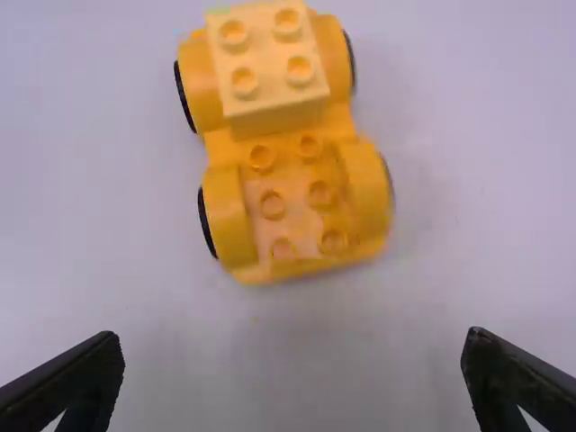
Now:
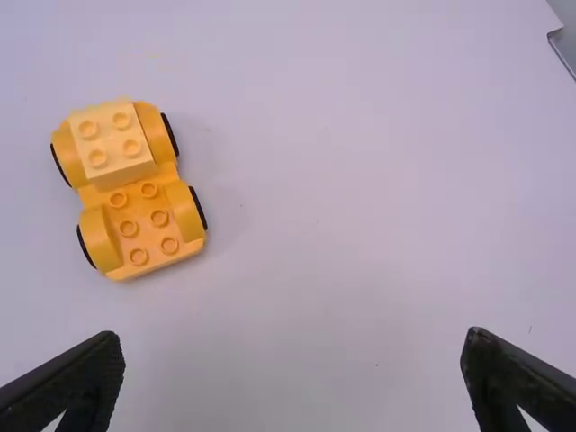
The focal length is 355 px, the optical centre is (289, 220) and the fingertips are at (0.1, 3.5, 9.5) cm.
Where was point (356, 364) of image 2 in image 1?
out of view
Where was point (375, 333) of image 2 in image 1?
out of view
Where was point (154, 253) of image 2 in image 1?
[306, 249]
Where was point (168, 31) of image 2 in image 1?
out of view
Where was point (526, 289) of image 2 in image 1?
out of view
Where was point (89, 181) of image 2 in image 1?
[224, 121]
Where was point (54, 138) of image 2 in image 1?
[180, 52]
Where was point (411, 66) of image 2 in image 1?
out of view
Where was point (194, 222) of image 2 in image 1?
[378, 207]
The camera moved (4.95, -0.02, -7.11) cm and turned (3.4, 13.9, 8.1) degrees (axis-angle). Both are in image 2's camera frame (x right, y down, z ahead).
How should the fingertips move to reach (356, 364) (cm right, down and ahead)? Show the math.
In image 1: out of view, so can't triangulate
Depth ≈ 20.6 cm
Right of the camera ≈ 4.0 cm
Down from the camera ≈ 8.5 cm
Offset = (right, down, depth) - fingertips = (4.0, 8.5, 20.6) - (0.1, 3.5, 9.5) = (3.9, 5.0, 11.1) cm
Between the fingers? no
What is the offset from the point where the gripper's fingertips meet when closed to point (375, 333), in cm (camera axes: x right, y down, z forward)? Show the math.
In image 1: out of view, so can't triangulate
Depth ≈ 21.3 cm
Right of the camera = (x - centre x) × depth / focal length = (375 - 289) × 21.3 / 355 = 5.2 cm
Down from the camera = (y - centre y) × depth / focal length = (333 - 220) × 21.3 / 355 = 6.8 cm
Offset = (right, down, depth) - fingertips = (5.2, 6.8, 21.3) - (0.1, 3.5, 9.5) = (5.1, 3.3, 11.8) cm
Between the fingers? no
